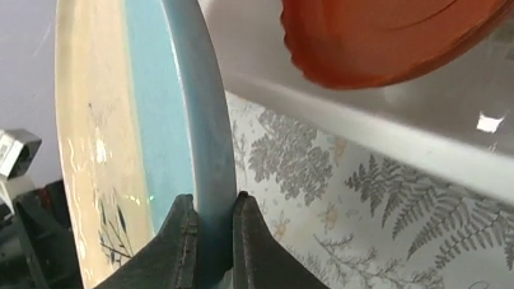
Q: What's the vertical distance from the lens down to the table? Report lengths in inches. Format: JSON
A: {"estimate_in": 11.7}
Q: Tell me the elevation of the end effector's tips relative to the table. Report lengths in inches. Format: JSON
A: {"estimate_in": 8.5}
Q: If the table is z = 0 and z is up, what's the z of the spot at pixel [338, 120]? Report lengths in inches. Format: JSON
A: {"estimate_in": 6.7}
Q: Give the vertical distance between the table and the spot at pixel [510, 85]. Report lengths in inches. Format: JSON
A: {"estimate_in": 1.0}
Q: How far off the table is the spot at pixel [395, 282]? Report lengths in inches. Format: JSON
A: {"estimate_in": 0.0}
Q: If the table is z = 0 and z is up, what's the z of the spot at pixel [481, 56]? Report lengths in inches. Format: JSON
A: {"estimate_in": 1.0}
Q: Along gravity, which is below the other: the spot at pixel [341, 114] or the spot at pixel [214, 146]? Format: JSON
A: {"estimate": "spot at pixel [341, 114]"}
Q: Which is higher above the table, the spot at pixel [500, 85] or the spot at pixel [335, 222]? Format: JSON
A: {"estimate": "spot at pixel [500, 85]"}
